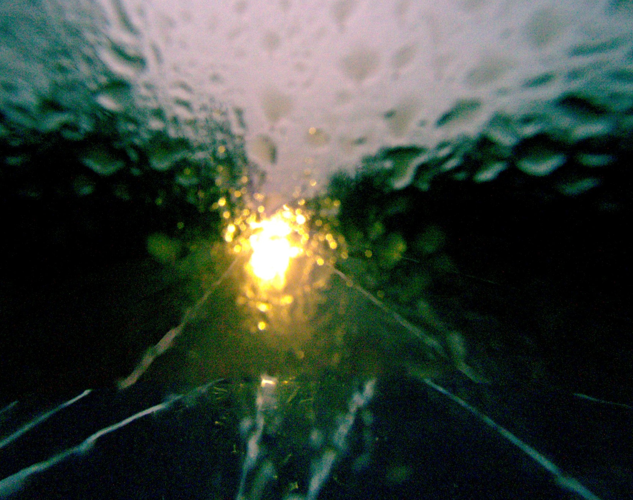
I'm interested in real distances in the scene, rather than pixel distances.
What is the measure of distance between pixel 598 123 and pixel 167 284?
20336 millimetres

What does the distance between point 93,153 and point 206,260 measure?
40.1ft

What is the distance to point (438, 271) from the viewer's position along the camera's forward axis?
10.5 m

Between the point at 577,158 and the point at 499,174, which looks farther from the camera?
the point at 499,174

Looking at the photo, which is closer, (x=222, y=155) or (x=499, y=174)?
(x=499, y=174)

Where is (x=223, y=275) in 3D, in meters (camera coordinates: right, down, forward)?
(-2.99, 0.83, 9.59)

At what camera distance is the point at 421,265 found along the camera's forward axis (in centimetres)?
1168

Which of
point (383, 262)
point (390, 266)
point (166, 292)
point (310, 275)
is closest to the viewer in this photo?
point (166, 292)

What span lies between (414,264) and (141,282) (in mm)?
9540

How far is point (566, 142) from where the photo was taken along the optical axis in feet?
68.6

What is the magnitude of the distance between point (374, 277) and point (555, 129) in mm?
18206

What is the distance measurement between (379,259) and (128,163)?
50.6 feet

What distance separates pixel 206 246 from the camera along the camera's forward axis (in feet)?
68.8

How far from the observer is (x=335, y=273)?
9.73 metres

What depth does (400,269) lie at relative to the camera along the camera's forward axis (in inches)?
421

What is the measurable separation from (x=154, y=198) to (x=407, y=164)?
2770cm

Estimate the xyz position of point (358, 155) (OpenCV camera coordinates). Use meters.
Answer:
(5.22, -11.93, 39.23)

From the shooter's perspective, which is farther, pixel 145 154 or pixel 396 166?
pixel 396 166

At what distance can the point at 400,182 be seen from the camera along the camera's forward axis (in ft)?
112

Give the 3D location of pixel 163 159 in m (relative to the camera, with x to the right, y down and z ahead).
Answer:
(-14.13, -8.28, 26.15)

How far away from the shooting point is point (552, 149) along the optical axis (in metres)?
20.4

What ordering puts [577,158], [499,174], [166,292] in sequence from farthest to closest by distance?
[499,174] > [577,158] > [166,292]

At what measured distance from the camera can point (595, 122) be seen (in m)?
18.6
